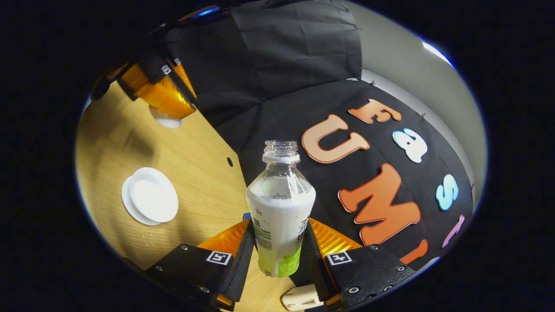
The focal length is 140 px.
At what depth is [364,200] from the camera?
0.47 m

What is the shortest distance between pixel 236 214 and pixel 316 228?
0.42 m

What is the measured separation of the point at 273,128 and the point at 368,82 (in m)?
1.29

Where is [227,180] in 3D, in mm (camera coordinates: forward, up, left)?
(525, -96, 207)

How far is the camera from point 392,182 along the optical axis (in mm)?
465

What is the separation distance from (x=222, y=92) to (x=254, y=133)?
17.38 inches

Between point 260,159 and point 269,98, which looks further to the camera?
point 269,98

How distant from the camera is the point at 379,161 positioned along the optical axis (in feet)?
1.76

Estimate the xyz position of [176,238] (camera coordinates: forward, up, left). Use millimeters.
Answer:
(168, -170, 196)

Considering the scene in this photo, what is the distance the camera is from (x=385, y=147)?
0.57 m

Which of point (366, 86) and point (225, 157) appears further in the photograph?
point (366, 86)

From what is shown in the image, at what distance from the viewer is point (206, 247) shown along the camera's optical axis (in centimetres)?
7.5

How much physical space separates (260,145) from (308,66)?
82.5cm

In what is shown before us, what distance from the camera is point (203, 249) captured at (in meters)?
0.06

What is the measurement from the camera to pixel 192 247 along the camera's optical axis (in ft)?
0.21

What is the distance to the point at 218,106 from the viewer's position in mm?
838

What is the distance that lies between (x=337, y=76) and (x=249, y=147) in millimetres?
1113

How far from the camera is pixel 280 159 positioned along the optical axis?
0.323 feet

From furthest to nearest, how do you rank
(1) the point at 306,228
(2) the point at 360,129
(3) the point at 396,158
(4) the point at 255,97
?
(4) the point at 255,97 → (2) the point at 360,129 → (3) the point at 396,158 → (1) the point at 306,228

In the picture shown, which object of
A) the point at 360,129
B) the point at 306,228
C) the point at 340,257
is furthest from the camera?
the point at 360,129

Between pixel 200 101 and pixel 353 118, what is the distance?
1.03m

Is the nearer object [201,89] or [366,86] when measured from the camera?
[201,89]

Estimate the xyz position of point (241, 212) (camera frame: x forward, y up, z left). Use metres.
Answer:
(0.490, -0.230, 0.144)
